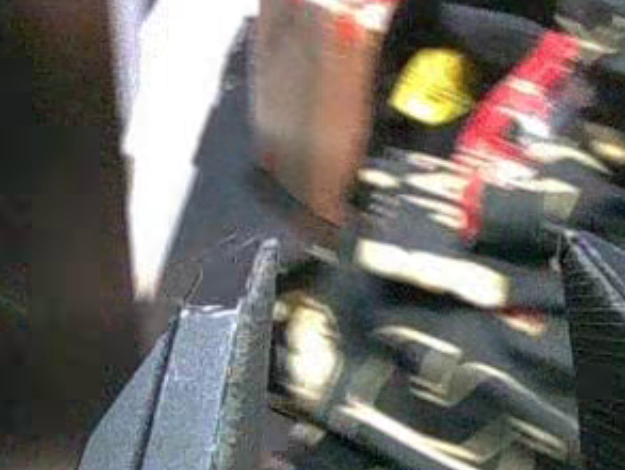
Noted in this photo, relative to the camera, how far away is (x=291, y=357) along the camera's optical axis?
343 mm

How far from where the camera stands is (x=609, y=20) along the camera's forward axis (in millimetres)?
311

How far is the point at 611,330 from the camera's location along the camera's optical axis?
9.3 centimetres

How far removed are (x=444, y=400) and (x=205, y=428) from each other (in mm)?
221

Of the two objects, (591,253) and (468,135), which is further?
(468,135)

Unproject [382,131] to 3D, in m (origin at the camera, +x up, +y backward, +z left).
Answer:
(0.050, -0.419, -0.034)

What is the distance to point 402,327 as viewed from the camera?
30.6cm

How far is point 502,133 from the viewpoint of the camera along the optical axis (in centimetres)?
33.7

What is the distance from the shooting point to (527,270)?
300 mm

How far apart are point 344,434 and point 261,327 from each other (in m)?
0.223

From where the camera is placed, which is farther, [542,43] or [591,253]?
[542,43]

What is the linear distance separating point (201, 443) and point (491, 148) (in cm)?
27.9

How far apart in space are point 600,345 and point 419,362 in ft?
0.667

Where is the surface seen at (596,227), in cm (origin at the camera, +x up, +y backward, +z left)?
(0.3, -29.0, -9.4)

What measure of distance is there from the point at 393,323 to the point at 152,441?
23.7cm

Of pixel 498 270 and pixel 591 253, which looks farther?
pixel 498 270

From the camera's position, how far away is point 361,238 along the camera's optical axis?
1.106 feet

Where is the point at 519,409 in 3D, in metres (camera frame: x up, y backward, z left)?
(-0.053, -0.274, -0.064)

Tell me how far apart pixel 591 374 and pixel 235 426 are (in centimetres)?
4.3

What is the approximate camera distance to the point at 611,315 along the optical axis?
0.305 ft

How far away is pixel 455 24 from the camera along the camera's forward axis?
0.398 meters
